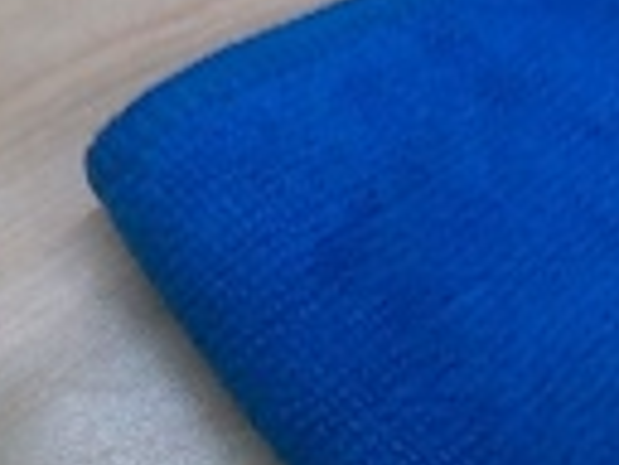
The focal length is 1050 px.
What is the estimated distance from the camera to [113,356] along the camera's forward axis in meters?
0.14

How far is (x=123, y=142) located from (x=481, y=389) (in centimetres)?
5.1

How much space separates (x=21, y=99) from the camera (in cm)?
14.7

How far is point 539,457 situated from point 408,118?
0.04m

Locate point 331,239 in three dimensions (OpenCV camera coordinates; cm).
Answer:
(0.2, 0.1, 11.5)

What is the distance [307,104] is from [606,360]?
0.04 metres

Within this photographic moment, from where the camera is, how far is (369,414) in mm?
125

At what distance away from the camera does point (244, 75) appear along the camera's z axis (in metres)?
0.12

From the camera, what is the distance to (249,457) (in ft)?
0.44

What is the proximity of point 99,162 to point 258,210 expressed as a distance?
0.93 inches

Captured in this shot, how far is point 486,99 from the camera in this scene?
0.448ft

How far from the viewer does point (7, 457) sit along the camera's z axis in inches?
5.03

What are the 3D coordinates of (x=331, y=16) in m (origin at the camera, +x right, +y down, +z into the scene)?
(0.002, -0.028, 0.136)

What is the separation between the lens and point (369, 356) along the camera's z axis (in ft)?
0.42

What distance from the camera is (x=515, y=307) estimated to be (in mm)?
121

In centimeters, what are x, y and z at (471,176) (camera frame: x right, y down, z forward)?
(1.9, -0.7, 12.7)
